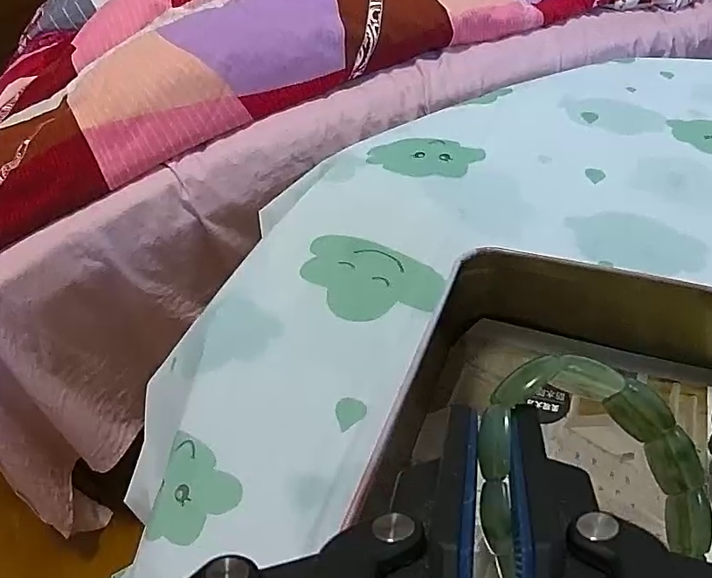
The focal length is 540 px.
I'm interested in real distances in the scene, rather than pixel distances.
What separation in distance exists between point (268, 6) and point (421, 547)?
2.544 feet

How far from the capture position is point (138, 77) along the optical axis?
64.0cm

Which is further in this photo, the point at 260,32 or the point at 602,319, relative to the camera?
the point at 260,32

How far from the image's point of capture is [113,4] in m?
0.820

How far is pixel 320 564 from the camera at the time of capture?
0.242ft

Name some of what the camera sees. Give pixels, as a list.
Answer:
- green stone bracelet (660,441)
- open metal tin (656,278)

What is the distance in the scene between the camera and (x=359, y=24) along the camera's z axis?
2.339 feet

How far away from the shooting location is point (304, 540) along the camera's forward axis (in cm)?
15.5

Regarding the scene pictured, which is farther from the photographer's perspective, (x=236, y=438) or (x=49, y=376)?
(x=49, y=376)

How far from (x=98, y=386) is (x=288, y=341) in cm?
59.7

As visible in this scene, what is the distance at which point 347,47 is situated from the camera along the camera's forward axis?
0.710m

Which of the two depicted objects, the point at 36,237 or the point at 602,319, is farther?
the point at 36,237

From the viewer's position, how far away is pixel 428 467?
0.098 m

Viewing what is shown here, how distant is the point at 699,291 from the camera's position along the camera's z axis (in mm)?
148

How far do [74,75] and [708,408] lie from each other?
0.955 m

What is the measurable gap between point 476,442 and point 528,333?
9.8 centimetres

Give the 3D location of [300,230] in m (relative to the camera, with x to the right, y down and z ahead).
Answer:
(-0.028, -0.028, 0.261)

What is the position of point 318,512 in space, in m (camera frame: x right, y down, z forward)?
(-0.015, 0.070, 0.161)
